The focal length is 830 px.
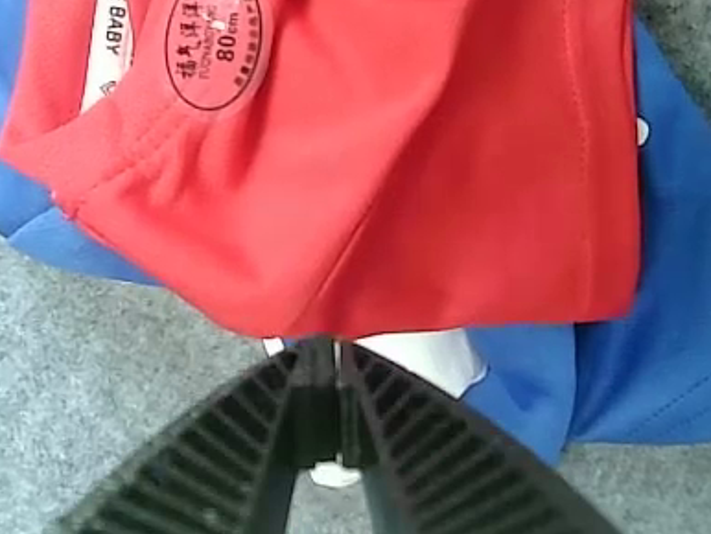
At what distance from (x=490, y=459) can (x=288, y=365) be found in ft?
0.131

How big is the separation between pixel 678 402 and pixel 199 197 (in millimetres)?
141

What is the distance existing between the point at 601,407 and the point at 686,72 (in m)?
0.108

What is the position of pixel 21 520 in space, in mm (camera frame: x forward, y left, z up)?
(315, 121, -92)

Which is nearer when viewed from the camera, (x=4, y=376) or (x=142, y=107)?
(x=142, y=107)

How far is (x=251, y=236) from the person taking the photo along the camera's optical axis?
0.177m

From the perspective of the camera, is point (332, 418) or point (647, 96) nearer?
point (332, 418)

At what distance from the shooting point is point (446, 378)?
0.238 meters

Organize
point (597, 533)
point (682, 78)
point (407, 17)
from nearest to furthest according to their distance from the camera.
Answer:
point (597, 533), point (407, 17), point (682, 78)

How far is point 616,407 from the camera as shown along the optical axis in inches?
9.35

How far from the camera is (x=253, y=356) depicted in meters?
0.293

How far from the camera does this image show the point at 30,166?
0.179 m

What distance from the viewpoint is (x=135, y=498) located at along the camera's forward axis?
0.097 metres

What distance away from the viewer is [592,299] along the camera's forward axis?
213 millimetres

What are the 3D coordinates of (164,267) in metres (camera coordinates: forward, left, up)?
(0.174, 0.039, 0.000)

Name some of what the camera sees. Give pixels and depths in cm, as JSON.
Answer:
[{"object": "red shirt", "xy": [352, 48], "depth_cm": 18.4}, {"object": "blue shirt", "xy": [664, 345], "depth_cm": 22.9}]

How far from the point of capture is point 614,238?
0.213 m

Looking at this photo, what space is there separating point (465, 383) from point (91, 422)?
14.5 centimetres
